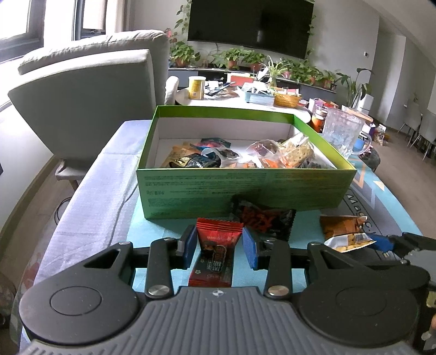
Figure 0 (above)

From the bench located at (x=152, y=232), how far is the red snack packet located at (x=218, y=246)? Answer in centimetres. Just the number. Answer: 9.8
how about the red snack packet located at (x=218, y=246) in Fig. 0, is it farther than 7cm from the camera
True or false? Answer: True
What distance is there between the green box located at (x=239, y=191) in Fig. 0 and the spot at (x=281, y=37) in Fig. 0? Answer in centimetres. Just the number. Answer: 270.8
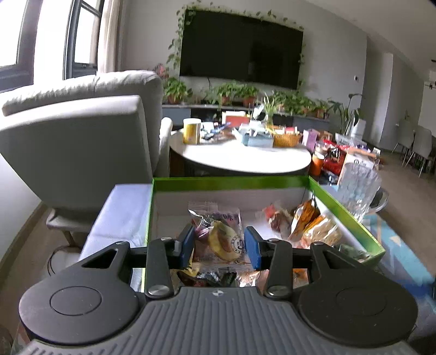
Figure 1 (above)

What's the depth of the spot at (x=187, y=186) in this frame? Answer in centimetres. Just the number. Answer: 30.3
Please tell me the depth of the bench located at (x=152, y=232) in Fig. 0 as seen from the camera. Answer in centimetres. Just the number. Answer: 20.6
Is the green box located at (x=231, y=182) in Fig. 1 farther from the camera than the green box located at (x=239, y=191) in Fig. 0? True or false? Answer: True
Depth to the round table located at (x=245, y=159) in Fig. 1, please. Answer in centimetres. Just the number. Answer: 83.5
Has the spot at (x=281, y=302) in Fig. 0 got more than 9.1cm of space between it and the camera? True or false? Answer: False
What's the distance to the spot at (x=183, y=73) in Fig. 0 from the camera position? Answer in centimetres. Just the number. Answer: 209.2
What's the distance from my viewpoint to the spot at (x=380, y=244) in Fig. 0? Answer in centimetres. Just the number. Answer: 17.3
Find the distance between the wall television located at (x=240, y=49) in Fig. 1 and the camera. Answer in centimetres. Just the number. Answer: 208.2
